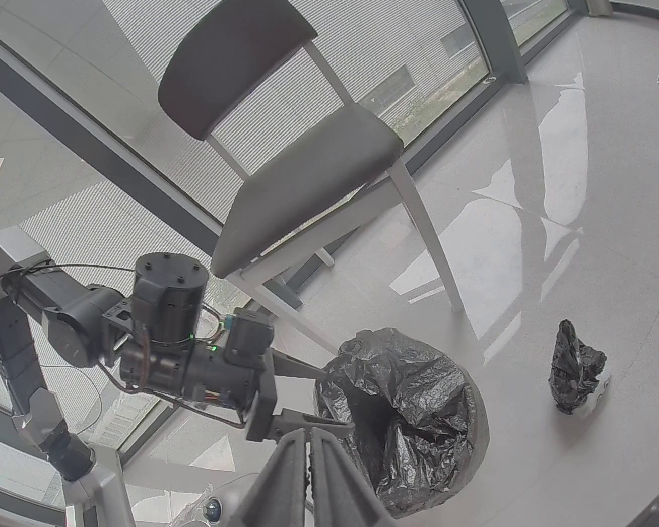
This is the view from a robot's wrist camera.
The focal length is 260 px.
quick q: the spot at column 451, row 502 under 0.15 m from the cam? No
Tell me the distance from the viewpoint to the spot at column 490, row 315. Reply in plain English. 0.52 m, roughly.
Along the viewing direction, how far away is the spot at column 406, row 476? Reply in plain English. 0.24 m from the camera.
The spot at column 358, row 373 or the spot at column 256, row 148, which one's closer? Reply in plain English. The nearer one is the spot at column 358, row 373.
What is the true 3D distance from the spot at column 256, row 148 to the spot at column 335, row 154? Reply in plain English. Close to 0.45 m.
The spot at column 386, row 329 is how far from the camera? Reply in plain English. Depth: 0.38 m.
